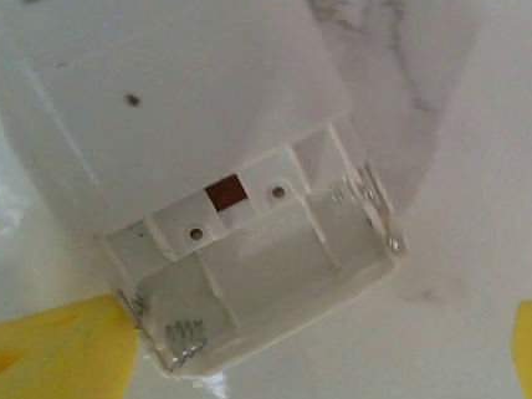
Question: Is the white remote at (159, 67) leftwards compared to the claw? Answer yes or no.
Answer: Yes

